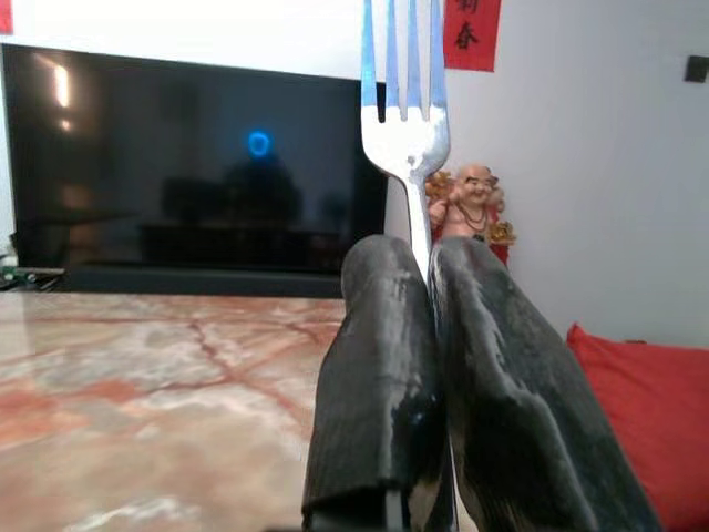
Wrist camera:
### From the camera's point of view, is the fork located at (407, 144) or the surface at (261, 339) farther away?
the surface at (261, 339)

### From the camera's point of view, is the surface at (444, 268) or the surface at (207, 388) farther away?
the surface at (207, 388)

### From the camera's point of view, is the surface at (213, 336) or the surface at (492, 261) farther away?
the surface at (213, 336)

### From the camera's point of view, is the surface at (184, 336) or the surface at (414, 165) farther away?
the surface at (184, 336)

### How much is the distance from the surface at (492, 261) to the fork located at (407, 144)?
about 4.9 cm

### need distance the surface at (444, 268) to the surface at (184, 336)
about 59.9 cm

